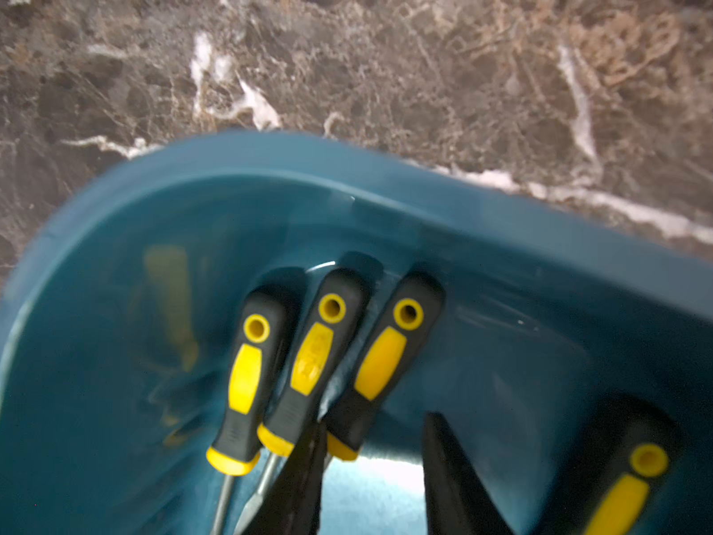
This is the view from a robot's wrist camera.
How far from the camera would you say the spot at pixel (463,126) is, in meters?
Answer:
It's about 0.097 m away.
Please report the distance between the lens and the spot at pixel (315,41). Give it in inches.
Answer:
About 4.1 in from the camera.
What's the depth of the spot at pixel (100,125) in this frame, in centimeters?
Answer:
12.2 cm, roughly.
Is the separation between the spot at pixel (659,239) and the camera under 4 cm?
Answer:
No.
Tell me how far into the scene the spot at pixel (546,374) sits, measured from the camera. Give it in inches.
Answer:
That's 3.5 in.
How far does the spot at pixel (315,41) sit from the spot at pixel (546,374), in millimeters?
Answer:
Straight line: 128 mm.
